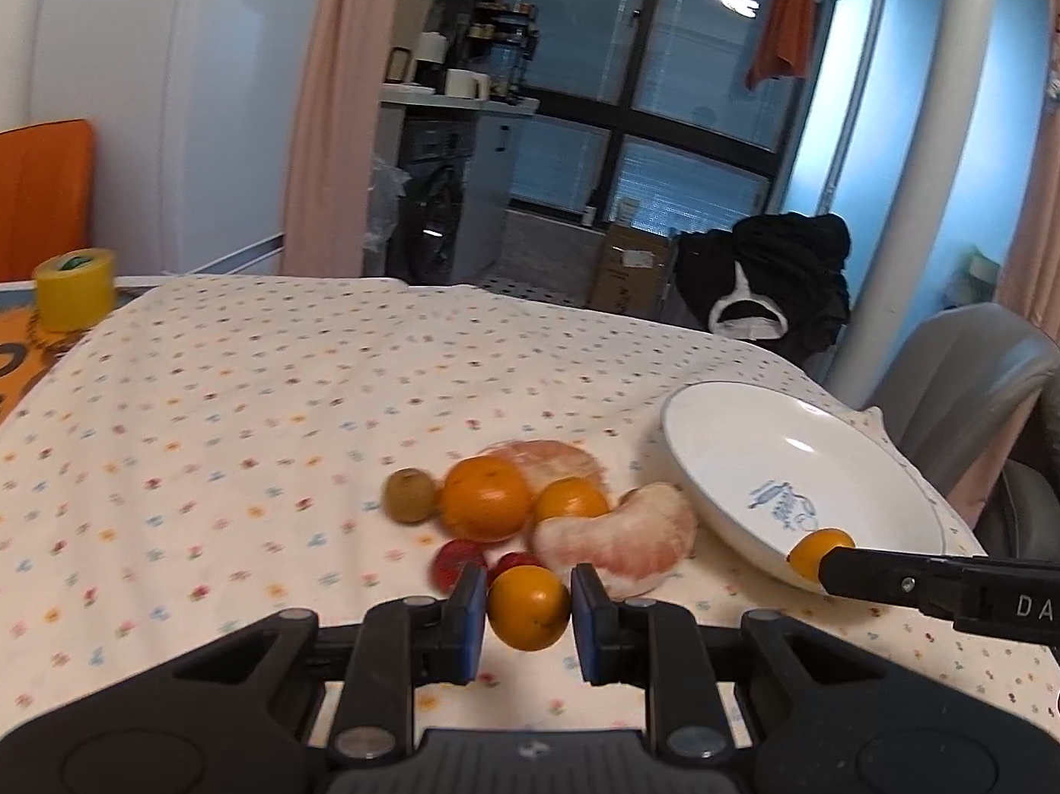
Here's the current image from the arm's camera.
Prompt: Taking image rows numbered from the bottom, is the row of the brownish-green fruit at x=408, y=499 minus the row of the yellow tape roll positive or negative?
Response: negative

Prompt: Suppose a light puff of air blows the small round orange fruit at x=484, y=499 slightly toward the camera's left. Do the small round orange fruit at x=484, y=499 and the yellow tape roll end up closer together or further apart?
Response: closer together

Prompt: To crop this photo so the yellow tape roll is cut out but the small round orange fruit at x=484, y=499 stays in, which side should be trimmed: right or left?
Response: left

